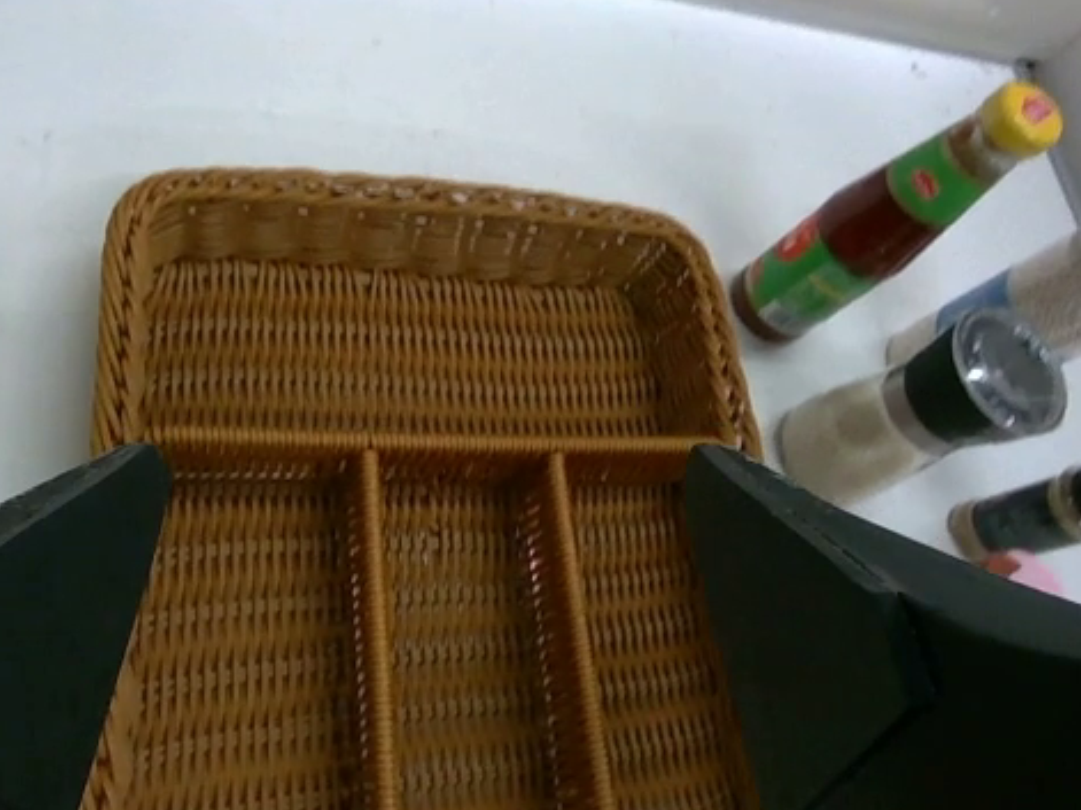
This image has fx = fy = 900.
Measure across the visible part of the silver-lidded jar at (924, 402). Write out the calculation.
Physical span: about 13.9 cm
Opposite edges: (782, 456), (1053, 355)
Apparent span = sqrt((1053 - 782)^2 + (456 - 355)^2) = 289 px
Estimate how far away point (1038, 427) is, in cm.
38.9
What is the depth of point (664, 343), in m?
0.47
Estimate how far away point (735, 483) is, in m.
0.13
